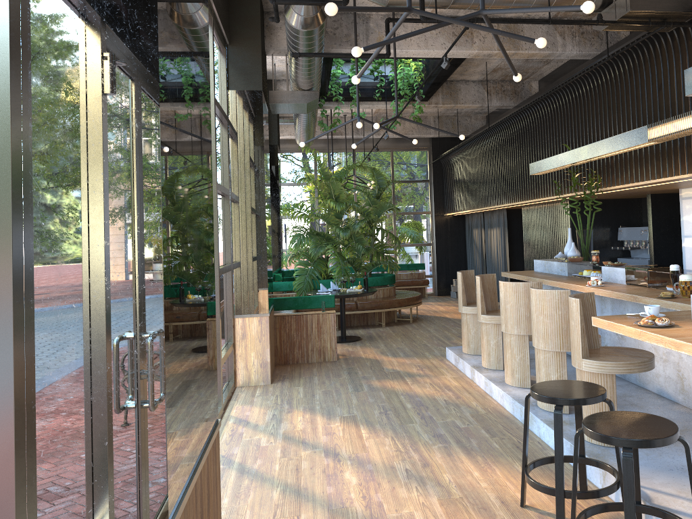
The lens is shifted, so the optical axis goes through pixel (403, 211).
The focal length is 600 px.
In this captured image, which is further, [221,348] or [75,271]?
[221,348]

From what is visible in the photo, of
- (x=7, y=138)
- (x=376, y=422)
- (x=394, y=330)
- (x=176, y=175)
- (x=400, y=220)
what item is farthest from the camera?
(x=400, y=220)

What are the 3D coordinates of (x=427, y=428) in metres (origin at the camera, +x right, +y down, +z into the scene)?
(0.20, 1.78, 4.91)

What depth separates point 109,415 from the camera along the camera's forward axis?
174 centimetres

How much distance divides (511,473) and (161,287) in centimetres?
300

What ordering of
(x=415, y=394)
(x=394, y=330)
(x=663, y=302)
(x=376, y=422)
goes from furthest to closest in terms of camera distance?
(x=394, y=330) > (x=415, y=394) > (x=376, y=422) > (x=663, y=302)

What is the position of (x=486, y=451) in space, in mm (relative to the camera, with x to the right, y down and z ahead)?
(605, 1743, 4352)

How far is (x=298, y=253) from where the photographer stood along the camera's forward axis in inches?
460

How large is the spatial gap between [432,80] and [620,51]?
417cm

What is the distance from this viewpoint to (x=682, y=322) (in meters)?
3.36

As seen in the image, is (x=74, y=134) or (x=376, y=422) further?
(x=376, y=422)

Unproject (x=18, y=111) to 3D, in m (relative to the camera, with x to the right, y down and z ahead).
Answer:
(-1.10, -0.29, 1.72)

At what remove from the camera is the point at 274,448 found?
4.59 m

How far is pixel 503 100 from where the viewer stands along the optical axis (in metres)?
11.4

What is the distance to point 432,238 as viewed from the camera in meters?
15.3

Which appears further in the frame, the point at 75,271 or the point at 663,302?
the point at 663,302

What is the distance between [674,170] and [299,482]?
4.37m

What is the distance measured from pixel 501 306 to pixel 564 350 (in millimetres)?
1090

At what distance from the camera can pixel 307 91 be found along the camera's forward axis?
7765 mm

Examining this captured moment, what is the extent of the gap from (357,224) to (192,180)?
859 centimetres

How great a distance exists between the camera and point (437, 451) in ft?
14.5

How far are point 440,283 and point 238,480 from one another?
37.2 ft

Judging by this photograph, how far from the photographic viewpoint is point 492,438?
4.63 meters
